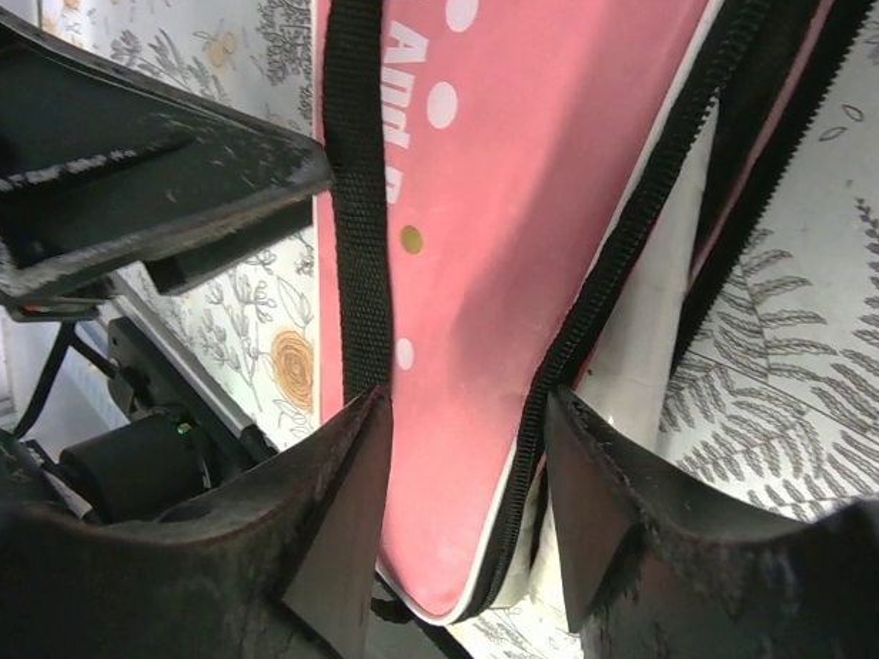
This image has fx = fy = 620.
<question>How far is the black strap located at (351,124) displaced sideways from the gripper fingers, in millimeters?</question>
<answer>Roughly 32 millimeters left for the black strap located at (351,124).</answer>
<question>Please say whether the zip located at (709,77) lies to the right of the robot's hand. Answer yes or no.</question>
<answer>Yes</answer>
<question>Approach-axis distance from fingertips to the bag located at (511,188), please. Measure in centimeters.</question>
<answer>About 3.6 centimeters along the axis.</answer>
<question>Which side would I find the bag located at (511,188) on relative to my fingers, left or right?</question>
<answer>Should be right.</answer>
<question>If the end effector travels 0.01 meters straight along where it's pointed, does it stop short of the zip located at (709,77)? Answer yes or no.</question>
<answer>Yes</answer>
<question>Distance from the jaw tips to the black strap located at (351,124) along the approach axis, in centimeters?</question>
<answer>I'd say 7.1 centimeters.</answer>
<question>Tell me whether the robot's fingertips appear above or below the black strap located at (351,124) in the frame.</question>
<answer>In the frame, the robot's fingertips are below the black strap located at (351,124).</answer>
